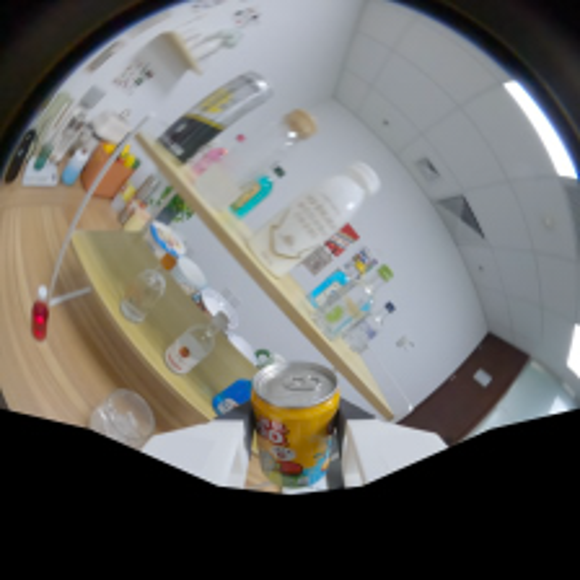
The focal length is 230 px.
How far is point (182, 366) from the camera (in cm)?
23.2
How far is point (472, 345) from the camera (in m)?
2.233
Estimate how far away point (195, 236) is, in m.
1.959
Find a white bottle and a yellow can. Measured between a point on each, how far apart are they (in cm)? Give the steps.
White bottle: pixel (293, 231), depth ≈ 20.1 cm
Yellow can: pixel (293, 405), depth ≈ 9.3 cm
Difference in the image plane ≈ 10.6 cm
Depth difference = 20.1 - 9.3 = 10.8 cm
Straight-line distance = √(difference in the image plane² + depth difference²) = √(10.6² + 10.8²) = 15.1 cm
